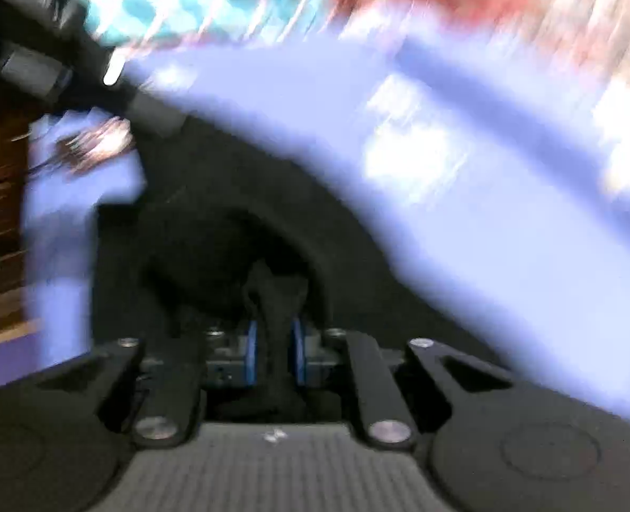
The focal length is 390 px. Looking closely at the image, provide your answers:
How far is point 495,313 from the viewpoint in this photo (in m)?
0.244

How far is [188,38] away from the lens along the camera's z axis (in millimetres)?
507

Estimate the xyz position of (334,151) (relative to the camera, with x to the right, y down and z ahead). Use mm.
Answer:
(17, -90, 333)

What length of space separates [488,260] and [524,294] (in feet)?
0.126

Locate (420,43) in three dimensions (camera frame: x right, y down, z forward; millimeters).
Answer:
(180, -340, 562)

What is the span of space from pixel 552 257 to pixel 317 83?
0.318 metres

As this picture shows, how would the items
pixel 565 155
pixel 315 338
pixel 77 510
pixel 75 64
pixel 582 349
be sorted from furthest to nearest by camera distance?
pixel 565 155, pixel 582 349, pixel 75 64, pixel 315 338, pixel 77 510

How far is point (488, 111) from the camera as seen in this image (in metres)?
0.477

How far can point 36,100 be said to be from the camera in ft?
0.475

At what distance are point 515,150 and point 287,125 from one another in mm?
270

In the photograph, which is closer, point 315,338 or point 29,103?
point 315,338

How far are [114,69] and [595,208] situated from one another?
462 millimetres

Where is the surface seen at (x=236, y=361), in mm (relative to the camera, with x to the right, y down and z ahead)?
(-18, 25, 89)

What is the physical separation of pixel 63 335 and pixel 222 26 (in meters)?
0.573

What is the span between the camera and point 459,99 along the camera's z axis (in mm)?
486

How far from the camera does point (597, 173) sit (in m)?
0.384

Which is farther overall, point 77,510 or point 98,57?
point 98,57

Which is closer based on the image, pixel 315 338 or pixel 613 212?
pixel 315 338

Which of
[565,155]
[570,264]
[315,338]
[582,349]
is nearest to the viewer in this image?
[315,338]

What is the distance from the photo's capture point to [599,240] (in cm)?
32.3

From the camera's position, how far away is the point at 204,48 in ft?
1.582

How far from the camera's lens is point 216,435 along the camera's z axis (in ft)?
0.190

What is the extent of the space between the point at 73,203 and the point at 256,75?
0.908ft
